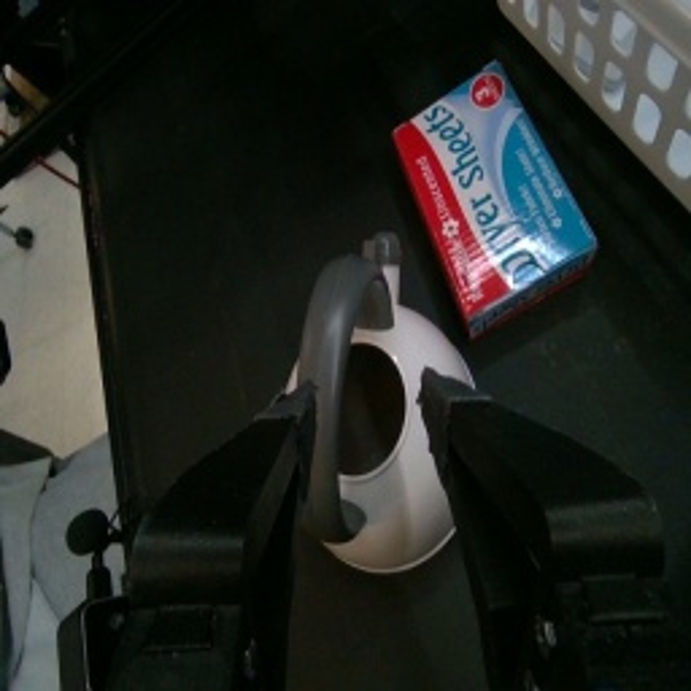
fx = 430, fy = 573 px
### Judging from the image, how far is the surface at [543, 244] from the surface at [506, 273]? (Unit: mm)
27 millimeters.

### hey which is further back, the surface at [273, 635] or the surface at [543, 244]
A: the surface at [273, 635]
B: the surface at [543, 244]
B: the surface at [543, 244]

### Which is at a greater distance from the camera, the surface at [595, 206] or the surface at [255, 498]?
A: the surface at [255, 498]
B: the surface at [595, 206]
B: the surface at [595, 206]

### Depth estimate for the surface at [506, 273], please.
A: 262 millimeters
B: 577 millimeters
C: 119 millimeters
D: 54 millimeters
A: 262 millimeters

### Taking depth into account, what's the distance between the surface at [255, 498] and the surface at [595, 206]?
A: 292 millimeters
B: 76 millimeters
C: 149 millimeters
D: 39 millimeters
A: 292 millimeters

